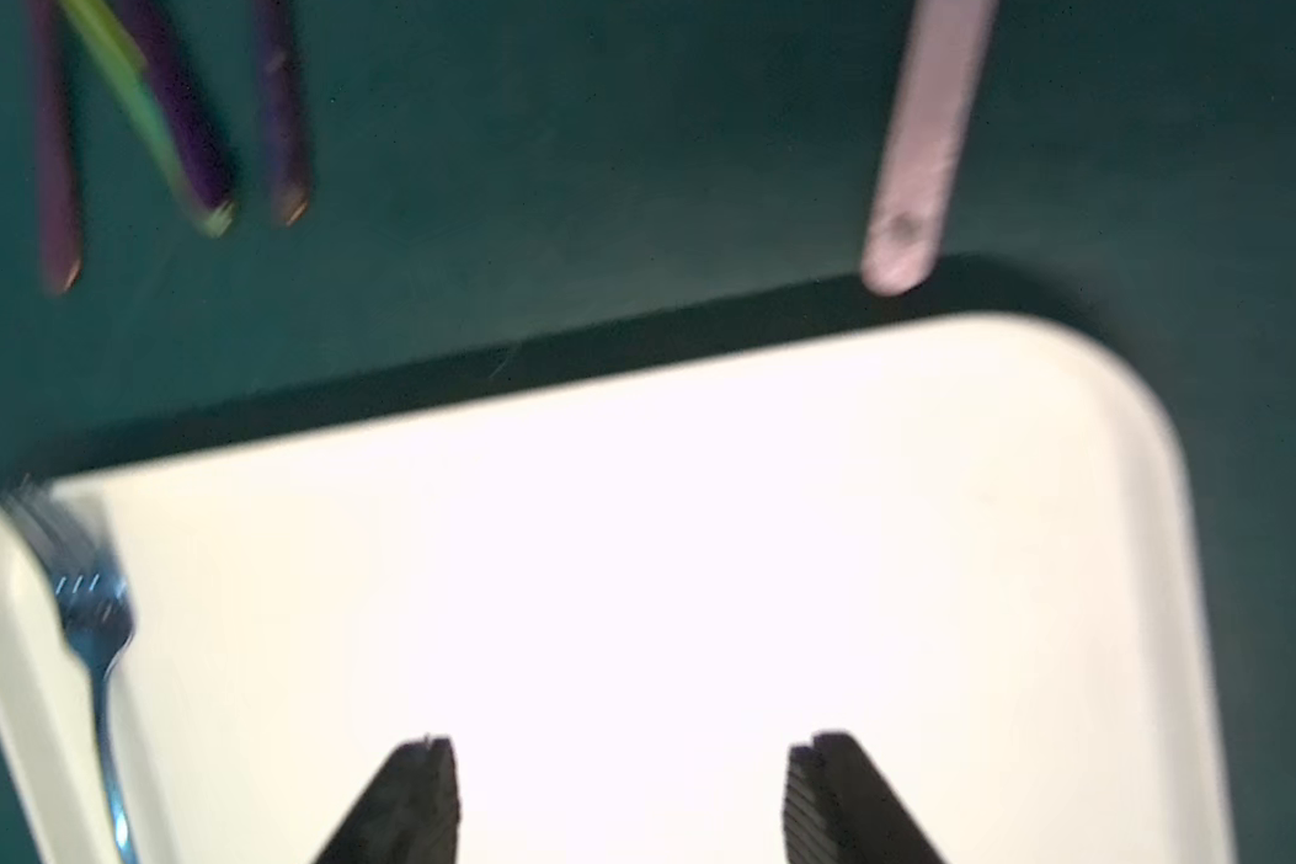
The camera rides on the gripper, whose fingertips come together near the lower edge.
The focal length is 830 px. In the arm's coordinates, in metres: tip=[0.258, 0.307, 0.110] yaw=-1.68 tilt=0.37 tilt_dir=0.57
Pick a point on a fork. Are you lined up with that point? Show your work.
Fork: pixel (76, 560)
Going straight down, the gripper lands at: (727, 508)
Error right in the picture ≈ -0.178 m
Error up in the picture ≈ -0.029 m
Picture right, in the arm's axes = (cos(yaw), sin(yaw)) = (cos(-1.68), sin(-1.68)) = (-0.109, -0.994)
Picture up, in the arm's axes = (-sin(yaw), cos(yaw)) = (0.994, -0.109)
Move = error right · picture right + error up · picture up = -0.178 · (-0.109, -0.994) + (-0.029) · (0.994, -0.109) = (-0.009, 0.180) m
New position = tip + move = (0.258, 0.307) + (-0.009, 0.180) = (0.249, 0.487) m
Length of the move = √((-0.009)² + 0.180²) = 0.180 m
Lined up (within 0.02 m)? 0.180 ≥ 0.02, so no
